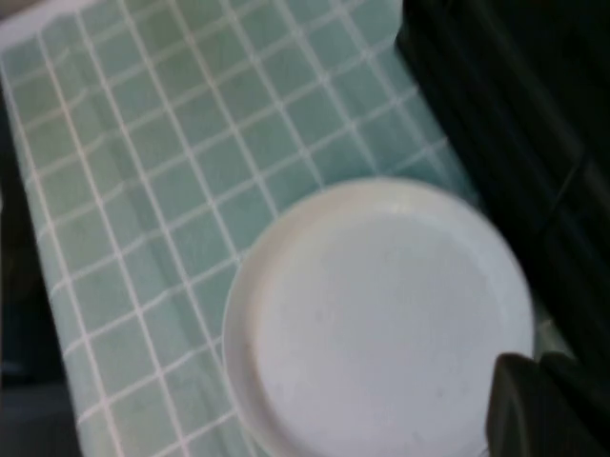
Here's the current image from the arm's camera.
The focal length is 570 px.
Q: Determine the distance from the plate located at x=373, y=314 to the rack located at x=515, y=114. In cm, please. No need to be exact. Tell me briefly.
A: Around 15 cm, point to point.
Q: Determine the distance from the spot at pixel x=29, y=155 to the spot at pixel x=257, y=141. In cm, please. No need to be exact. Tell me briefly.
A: Around 19 cm, point to point.
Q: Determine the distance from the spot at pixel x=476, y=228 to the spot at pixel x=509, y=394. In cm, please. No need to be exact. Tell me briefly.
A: Around 29 cm, point to point.
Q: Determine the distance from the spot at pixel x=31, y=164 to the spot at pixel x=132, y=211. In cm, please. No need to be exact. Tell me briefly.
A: Around 10 cm, point to point.
